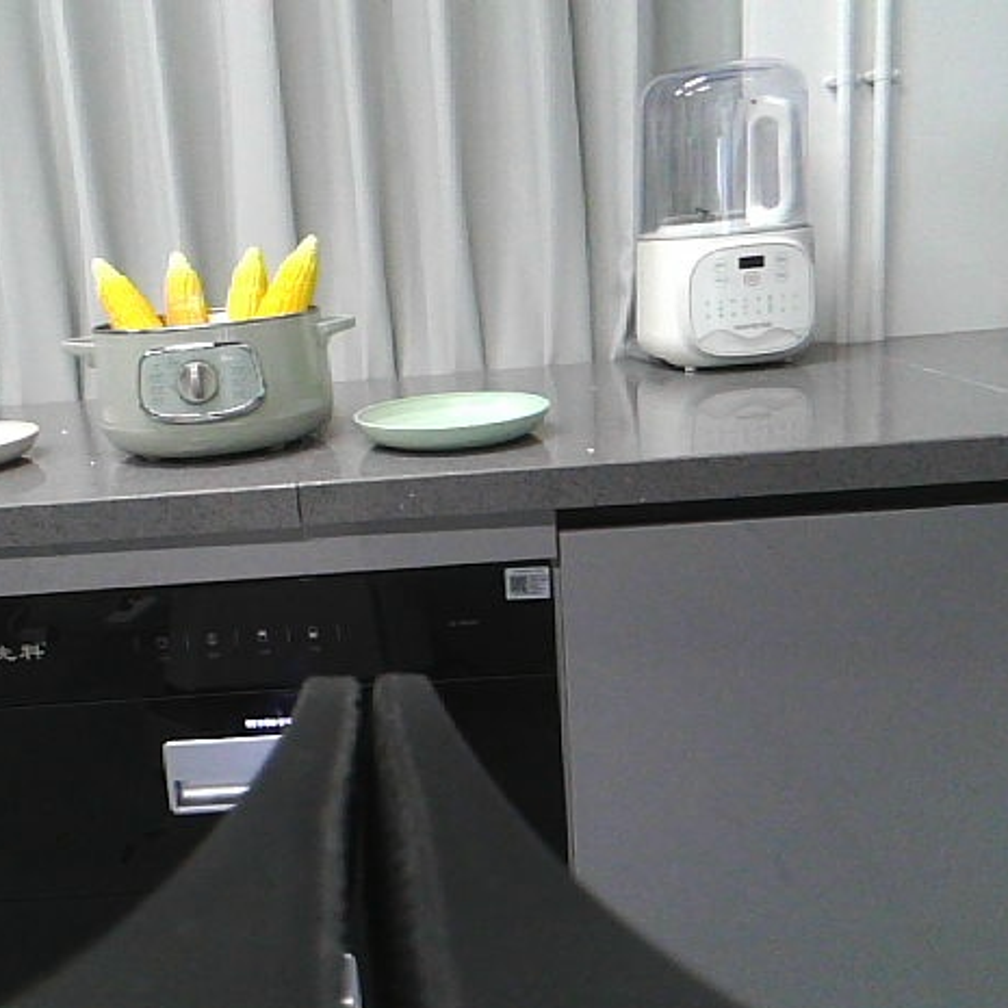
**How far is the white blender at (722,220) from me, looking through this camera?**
Somewhere near 136.3 cm.

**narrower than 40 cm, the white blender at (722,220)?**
Yes.

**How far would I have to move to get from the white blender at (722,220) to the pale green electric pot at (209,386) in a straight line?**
Best guess: 72.8 cm.

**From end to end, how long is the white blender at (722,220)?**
Estimated 36.9 cm.

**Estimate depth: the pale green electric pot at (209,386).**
102.5 cm from the camera.

